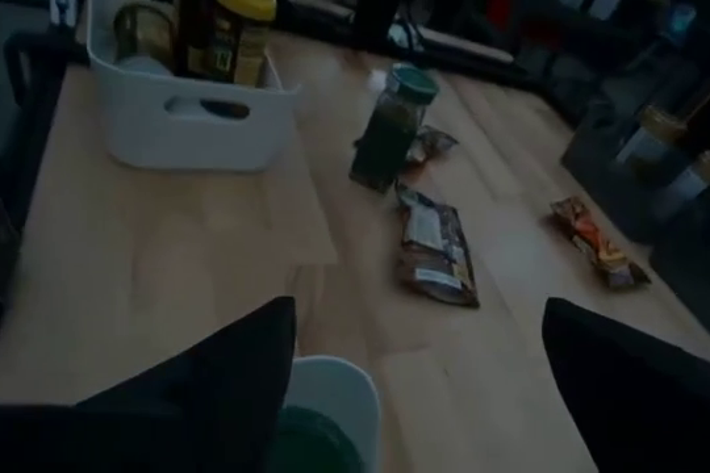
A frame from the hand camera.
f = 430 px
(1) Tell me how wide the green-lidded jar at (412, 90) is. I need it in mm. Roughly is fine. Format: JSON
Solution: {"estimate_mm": 42}
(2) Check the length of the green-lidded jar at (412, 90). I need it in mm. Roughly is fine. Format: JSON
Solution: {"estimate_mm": 112}
